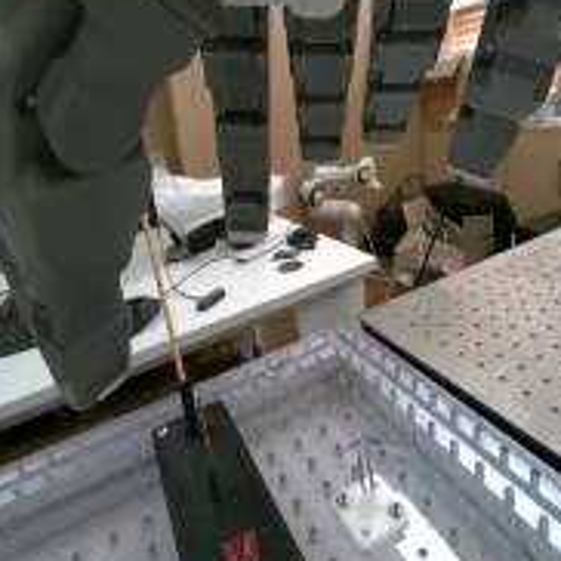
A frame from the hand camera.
Okay, the clip @ [365, 466] versus the white block @ [371, 519]: which one's closer to the camera?
The white block
Find the distance between the spot at [399, 408] and the clip @ [365, 466].
67 mm
please estimate depth for the spot at [297, 559]
251 mm
